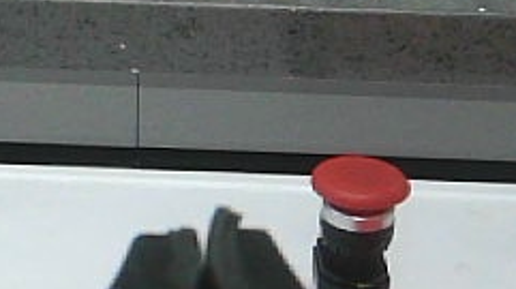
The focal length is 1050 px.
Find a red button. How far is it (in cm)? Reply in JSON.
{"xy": [360, 185], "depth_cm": 41.0}
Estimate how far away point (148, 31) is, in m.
0.549
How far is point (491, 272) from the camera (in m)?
0.493
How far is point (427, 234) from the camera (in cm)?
52.4
